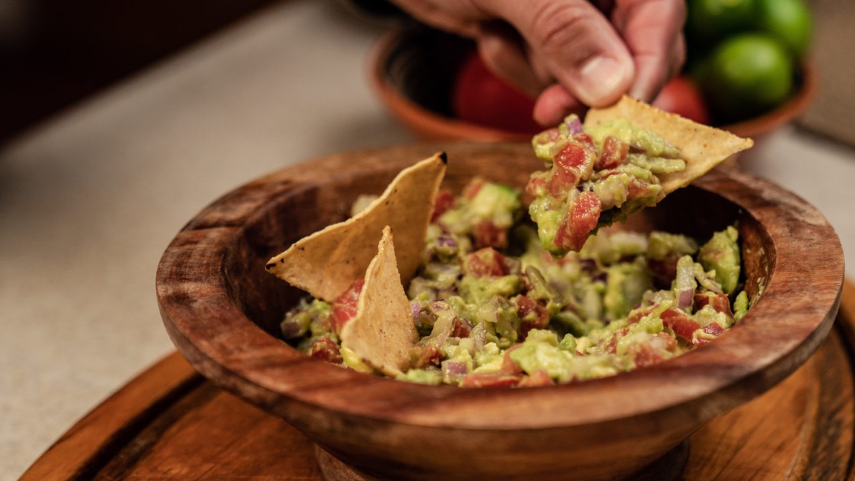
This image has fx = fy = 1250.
Q1. Tell me if the green lime at pixel (746,75) is wider than 0.027 m.
A1. yes

Q2. Give the depth of the red tomato at pixel (491,100) relative to the camera.
A2. 0.638 m

Q3. Of the tortilla chip at pixel (361,236) and the green lime at pixel (746,75), which has the smaller depth?
A3. the tortilla chip

